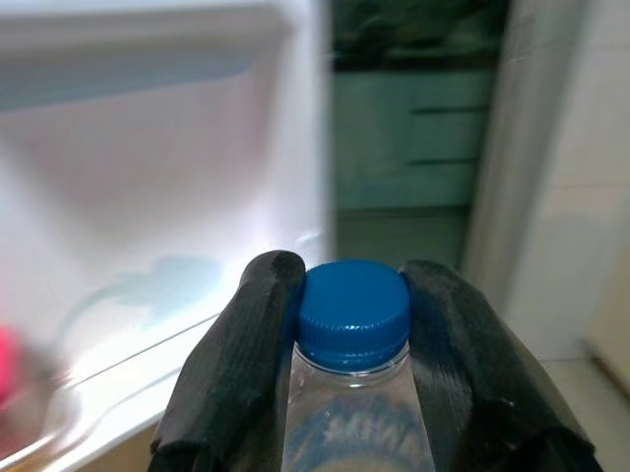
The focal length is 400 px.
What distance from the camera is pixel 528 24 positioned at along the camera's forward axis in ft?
2.67

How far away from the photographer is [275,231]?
0.35 meters

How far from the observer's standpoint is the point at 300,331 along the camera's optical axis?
8.6cm

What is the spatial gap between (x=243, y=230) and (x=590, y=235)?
86.1cm

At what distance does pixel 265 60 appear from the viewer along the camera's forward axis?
0.936 feet

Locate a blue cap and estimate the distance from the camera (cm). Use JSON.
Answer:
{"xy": [352, 305], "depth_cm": 8.6}

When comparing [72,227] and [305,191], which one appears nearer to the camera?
[72,227]

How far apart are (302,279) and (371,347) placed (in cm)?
2.2

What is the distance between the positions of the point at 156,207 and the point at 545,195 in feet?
2.75

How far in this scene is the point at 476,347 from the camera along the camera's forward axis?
63 millimetres

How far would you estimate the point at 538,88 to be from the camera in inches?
32.51

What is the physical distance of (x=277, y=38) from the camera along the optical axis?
28.1 cm

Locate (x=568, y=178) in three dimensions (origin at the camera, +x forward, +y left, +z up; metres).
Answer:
(0.838, -0.526, 0.120)

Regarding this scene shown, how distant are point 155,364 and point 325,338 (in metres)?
0.26

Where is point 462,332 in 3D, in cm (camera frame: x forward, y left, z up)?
(6.7, -2.4, -1.6)

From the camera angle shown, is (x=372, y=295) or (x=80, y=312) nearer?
(x=372, y=295)

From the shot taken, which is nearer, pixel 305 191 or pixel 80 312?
pixel 80 312

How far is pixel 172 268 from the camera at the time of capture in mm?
311
